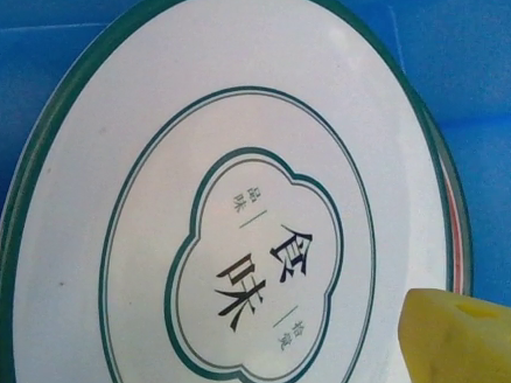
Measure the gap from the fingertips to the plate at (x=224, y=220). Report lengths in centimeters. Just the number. 4.6
